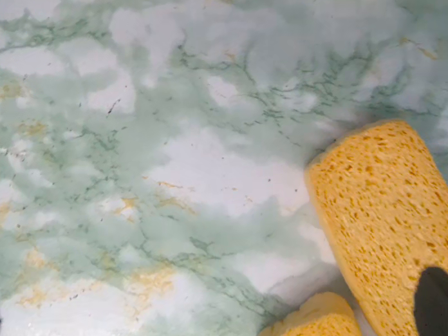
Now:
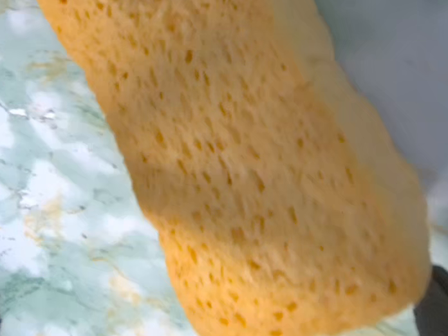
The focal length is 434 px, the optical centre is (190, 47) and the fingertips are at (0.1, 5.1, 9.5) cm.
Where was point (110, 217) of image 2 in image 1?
[41, 213]
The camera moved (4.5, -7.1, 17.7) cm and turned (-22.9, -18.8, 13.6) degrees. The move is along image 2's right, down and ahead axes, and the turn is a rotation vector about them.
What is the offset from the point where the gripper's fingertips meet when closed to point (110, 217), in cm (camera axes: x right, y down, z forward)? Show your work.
Same point in image 1: (41, 213)
Lens distortion: small
Without the rotation = (41, 213) rotated by (22.9, 18.8, -13.6) degrees = (213, 40)
Shift in y = 40 - 217 = -177 px
Pixels from centre = 40 - 47 = -7 px
Depth = (focal length * move down - pixels from centre * move ahead) / shift = (434 * (-7.1) - (-7) * 17.7) / (-177) = (-3081.4 - (-123.9)) / (-177) = -2957.5 / (-177) = 16.7 cm
Right of the camera: about -3.1 cm
Down from the camera: about 6.1 cm
From the fingertips = (right, down, depth) - fingertips = (-3.1, 6.1, 16.7) - (0.1, 5.1, 9.5) = (-3.2, 1.0, 7.2) cm
Would the fingertips close on that exact spot? no
